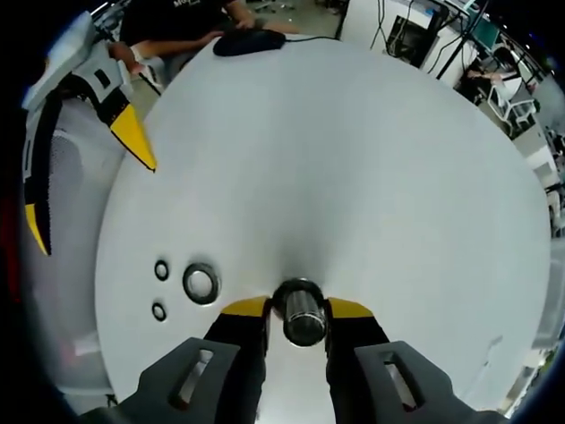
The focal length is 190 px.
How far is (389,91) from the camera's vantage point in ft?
0.585

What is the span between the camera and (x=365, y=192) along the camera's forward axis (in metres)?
0.148

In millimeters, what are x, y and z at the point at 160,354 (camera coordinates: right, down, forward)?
(-123, 140, 118)

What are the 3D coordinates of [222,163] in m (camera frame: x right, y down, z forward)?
(-0.054, -0.044, 0.160)

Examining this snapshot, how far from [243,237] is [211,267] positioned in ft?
0.116

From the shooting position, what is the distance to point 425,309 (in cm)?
12.0

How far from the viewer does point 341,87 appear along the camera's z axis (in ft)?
0.587

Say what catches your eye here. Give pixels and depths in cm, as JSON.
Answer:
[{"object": "large bolt", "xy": [302, 313], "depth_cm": 7.2}]

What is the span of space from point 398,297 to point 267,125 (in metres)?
0.194

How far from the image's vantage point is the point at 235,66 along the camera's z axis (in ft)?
0.650

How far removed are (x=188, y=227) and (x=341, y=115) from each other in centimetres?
17.8

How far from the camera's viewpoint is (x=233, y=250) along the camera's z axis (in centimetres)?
14.2

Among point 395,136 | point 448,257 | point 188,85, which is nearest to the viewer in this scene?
point 448,257

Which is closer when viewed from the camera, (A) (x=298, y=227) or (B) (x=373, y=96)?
(A) (x=298, y=227)

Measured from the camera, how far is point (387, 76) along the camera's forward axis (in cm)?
18.7

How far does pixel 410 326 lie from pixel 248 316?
0.146 meters

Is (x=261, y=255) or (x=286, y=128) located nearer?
(x=261, y=255)

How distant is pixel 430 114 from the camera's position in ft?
0.558
